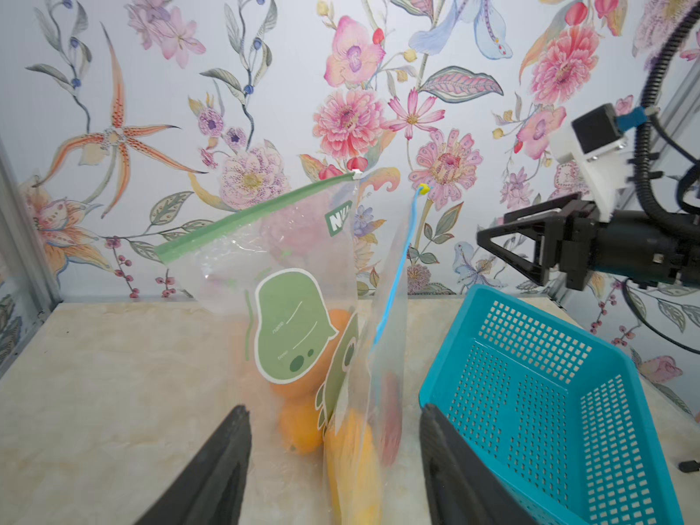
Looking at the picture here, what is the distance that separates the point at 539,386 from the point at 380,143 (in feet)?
1.653

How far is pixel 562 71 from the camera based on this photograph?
551 mm

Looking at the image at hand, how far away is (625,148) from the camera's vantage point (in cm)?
25.2

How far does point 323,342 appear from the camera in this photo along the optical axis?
30.9cm

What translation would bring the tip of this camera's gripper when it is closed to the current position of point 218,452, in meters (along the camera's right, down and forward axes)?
(-0.028, -0.004, -0.023)

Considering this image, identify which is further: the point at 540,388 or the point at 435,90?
the point at 540,388

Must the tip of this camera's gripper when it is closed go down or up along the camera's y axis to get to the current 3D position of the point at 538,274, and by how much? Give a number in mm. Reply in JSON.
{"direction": "up", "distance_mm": 38}

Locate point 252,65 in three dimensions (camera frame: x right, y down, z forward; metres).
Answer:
(-0.141, -0.263, 0.409)

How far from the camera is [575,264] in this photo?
0.269m

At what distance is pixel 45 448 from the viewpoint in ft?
1.066

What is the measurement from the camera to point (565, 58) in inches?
21.26

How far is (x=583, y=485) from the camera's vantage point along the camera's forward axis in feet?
1.376

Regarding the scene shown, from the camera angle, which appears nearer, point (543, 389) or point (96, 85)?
point (96, 85)

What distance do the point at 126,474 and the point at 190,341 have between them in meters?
0.186

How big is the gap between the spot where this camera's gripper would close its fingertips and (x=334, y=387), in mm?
273

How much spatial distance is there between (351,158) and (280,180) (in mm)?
131

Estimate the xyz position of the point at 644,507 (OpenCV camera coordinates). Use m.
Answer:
(0.319, 0.249, 0.342)

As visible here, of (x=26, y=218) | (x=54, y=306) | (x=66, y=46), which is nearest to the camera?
(x=66, y=46)

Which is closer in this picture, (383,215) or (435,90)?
(435,90)

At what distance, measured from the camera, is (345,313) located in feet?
1.177

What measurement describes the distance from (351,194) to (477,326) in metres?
0.411

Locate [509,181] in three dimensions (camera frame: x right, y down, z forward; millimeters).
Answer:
(341, -165, 649)

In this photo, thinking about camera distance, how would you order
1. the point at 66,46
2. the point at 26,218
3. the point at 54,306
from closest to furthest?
the point at 66,46
the point at 26,218
the point at 54,306

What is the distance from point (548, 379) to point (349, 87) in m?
0.605

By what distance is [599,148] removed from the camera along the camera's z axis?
0.847 ft

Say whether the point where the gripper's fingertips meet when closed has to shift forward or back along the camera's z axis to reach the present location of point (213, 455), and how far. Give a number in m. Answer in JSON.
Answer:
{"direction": "back", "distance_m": 0.024}

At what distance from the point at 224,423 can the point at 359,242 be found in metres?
0.550
